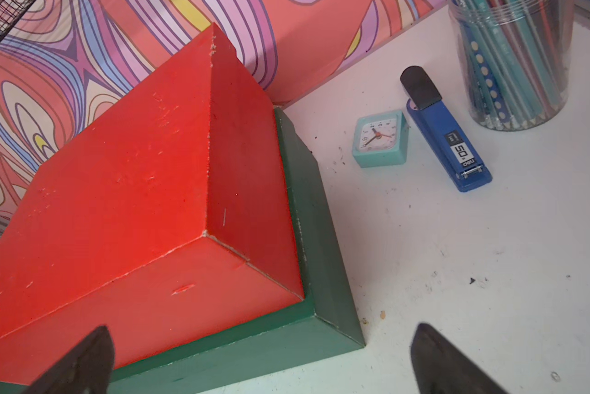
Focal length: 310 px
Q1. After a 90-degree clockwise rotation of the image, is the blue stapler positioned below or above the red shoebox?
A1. Below

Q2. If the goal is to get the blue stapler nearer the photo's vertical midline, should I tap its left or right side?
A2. Right

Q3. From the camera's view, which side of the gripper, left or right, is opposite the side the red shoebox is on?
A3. Right

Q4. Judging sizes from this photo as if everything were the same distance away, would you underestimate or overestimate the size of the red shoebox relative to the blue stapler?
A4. Overestimate

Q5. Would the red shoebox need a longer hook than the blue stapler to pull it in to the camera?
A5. No

